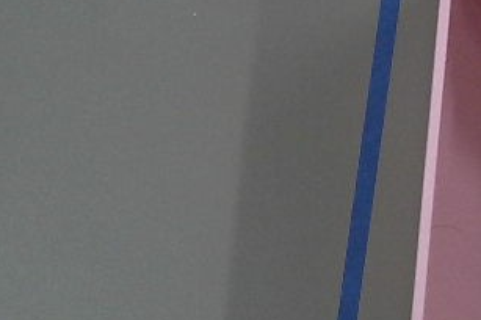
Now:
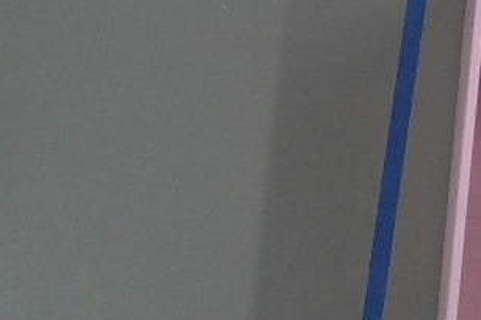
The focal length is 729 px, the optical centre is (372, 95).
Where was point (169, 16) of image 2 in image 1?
[140, 25]
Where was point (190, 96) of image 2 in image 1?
[161, 105]
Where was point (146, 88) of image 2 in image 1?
[117, 98]
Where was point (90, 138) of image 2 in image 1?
[60, 148]
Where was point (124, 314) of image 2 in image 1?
out of view
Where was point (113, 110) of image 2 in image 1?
[84, 120]
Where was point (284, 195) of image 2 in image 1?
[256, 205]
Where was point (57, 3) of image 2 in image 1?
[27, 13]
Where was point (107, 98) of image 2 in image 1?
[77, 107]
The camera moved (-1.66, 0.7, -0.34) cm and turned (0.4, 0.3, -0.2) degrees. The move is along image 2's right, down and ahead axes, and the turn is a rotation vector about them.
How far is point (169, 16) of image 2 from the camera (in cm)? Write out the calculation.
Same point in image 1: (140, 25)
Lens distortion: small
Corrected for the turn = (140, 25) rotated by (-0.4, -0.3, 0.2) degrees = (136, 29)
Disparity in x = 136 - 169 = -33 px
Pixels from centre = 136 - 372 = -236 px
Depth = (focal length × move right - pixels from centre × move ahead) / disparity = (729 × (-1.66) - (-236) × (-0.34)) / (-33) = (-1210.14 - 80.24) / (-33) = -1290.38 / (-33) = 39.1 cm
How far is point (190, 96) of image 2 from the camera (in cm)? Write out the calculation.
Same point in image 1: (161, 105)
Lens distortion: small
Corrected for the turn = (161, 105) rotated by (-0.4, -0.3, 0.2) degrees = (157, 109)
Disparity in x = 157 - 190 = -33 px
Pixels from centre = 157 - 372 = -215 px
Depth = (focal length × move right - pixels from centre × move ahead) / disparity = (729 × (-1.66) - (-215) × (-0.34)) / (-33) = (-1210.14 - 73.1) / (-33) = -1283.24 / (-33) = 38.9 cm
